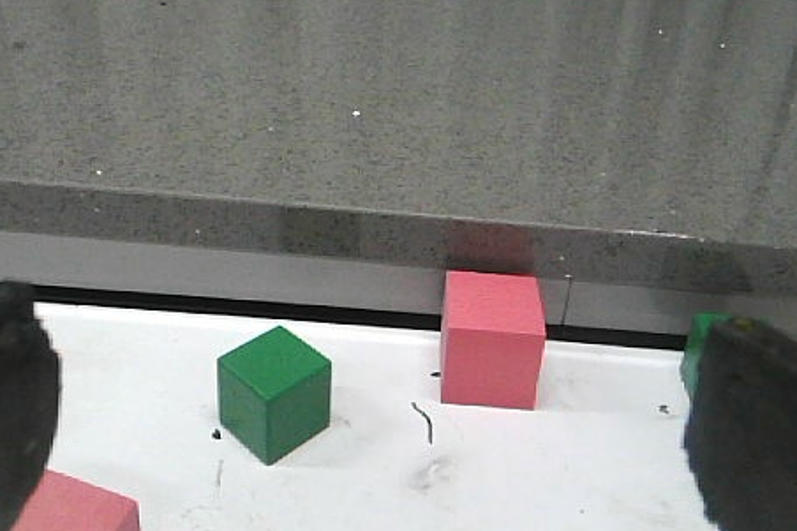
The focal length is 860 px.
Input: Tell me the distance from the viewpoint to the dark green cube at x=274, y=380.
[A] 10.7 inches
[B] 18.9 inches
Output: [B] 18.9 inches
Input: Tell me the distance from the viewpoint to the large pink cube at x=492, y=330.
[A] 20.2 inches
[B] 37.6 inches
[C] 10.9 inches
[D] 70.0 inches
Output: [A] 20.2 inches
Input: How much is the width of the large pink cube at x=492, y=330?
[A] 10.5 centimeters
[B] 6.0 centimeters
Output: [B] 6.0 centimeters
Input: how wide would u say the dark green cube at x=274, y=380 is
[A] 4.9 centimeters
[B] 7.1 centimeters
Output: [B] 7.1 centimeters
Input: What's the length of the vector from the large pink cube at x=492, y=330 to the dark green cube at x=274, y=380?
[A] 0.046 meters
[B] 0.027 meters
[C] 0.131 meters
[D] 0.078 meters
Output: [C] 0.131 meters
